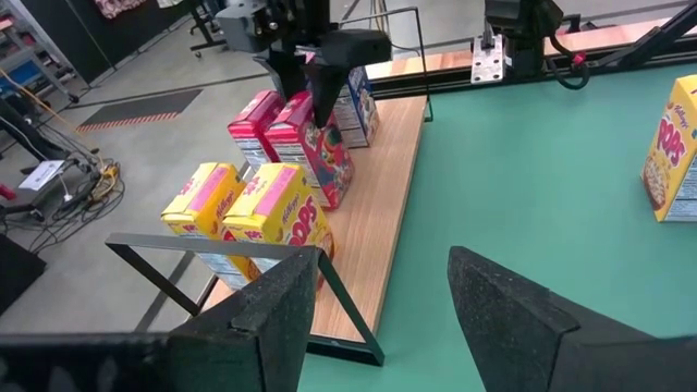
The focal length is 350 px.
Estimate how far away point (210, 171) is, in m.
0.335
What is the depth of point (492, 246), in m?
0.386
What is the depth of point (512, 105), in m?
0.542
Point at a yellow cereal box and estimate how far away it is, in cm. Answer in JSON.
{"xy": [669, 173], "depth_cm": 32.9}
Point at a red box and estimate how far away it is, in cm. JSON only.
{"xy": [308, 146], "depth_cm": 37.3}
